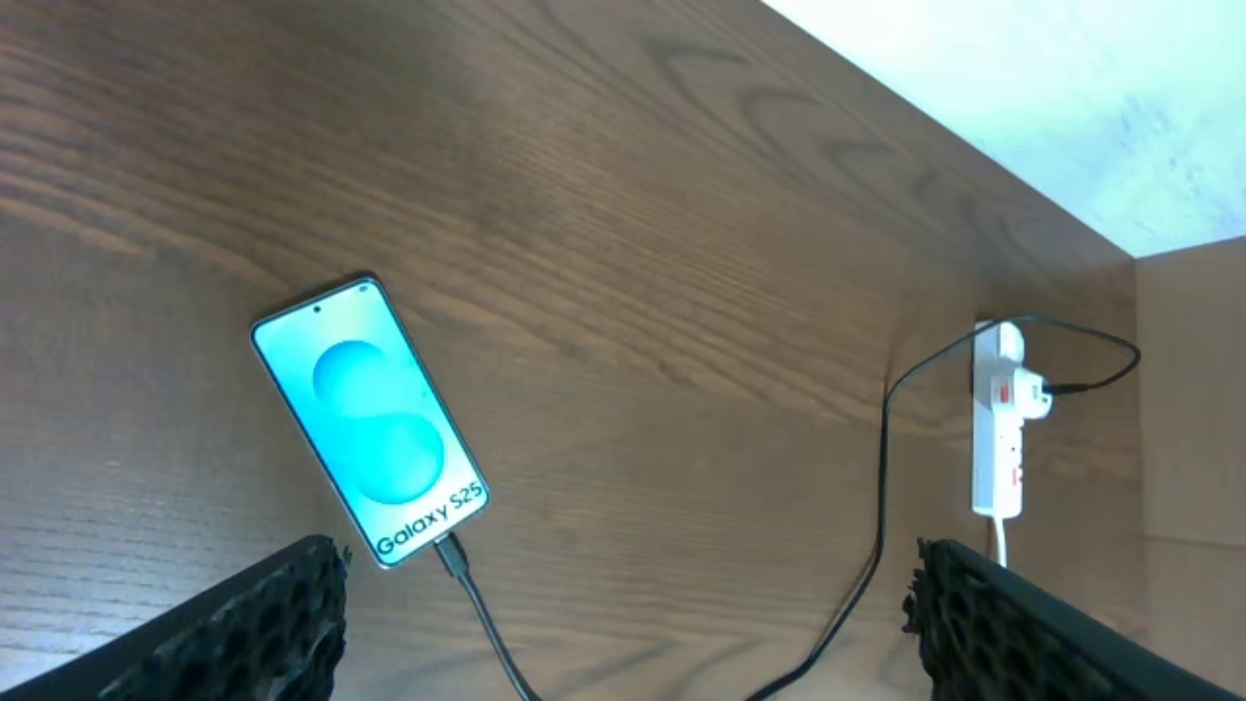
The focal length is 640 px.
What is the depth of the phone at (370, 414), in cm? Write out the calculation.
Actual span ~ 14.5 cm
Edge pixels: (309, 299), (436, 537)
Span in the image = sqrt((436 - 309)**2 + (537 - 299)**2) = 270 px
Distance from the camera = focal length * actual span / span in the image = 640 * 14.5 / 270 = 34.4 cm
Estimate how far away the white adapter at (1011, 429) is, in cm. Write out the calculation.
Actual span ~ 20.3 cm
Edge pixels: (1010, 517), (1013, 324)
Span in the image = sqrt((1013 - 1010)**2 + (517 - 324)**2) = 193 px
Distance from the camera = focal length * actual span / span in the image = 640 * 20.3 / 193 = 67.3 cm
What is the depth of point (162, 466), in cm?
29.4
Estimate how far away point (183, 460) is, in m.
0.298
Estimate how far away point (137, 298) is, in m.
0.294
